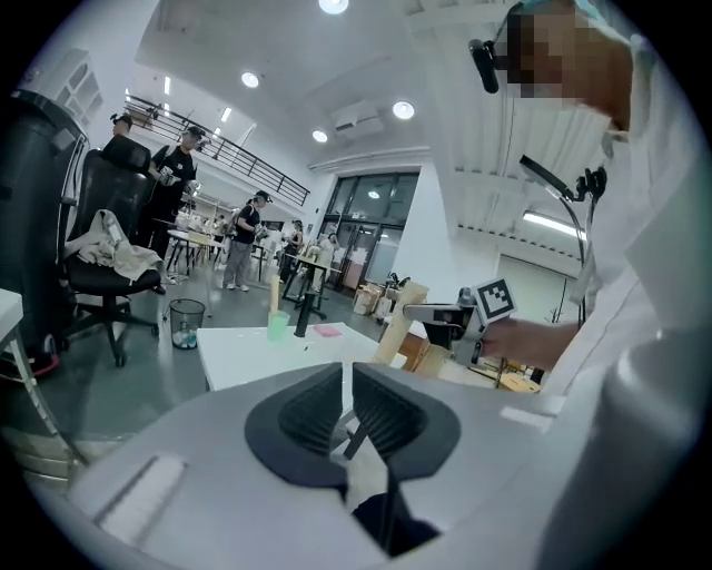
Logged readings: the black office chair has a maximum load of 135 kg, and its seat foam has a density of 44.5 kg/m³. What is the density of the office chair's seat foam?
44.5 kg/m³
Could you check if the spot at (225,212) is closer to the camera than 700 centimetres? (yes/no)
Yes.
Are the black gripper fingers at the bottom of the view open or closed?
Nearly closed, with a narrow gap
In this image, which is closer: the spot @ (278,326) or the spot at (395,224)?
The spot @ (278,326).
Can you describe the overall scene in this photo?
This is a fisheye view of a bright, high-ceilinged indoor workspace with several people standing at tables and a railed upper level behind them. A white table stands in the middle, with a black chair and a mesh bin to the left. On the right, a person in white, with their face pixelated, has an arm extended toward a device bearing a square black-and-white marker.
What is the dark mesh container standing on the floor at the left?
It is a wastebasket.
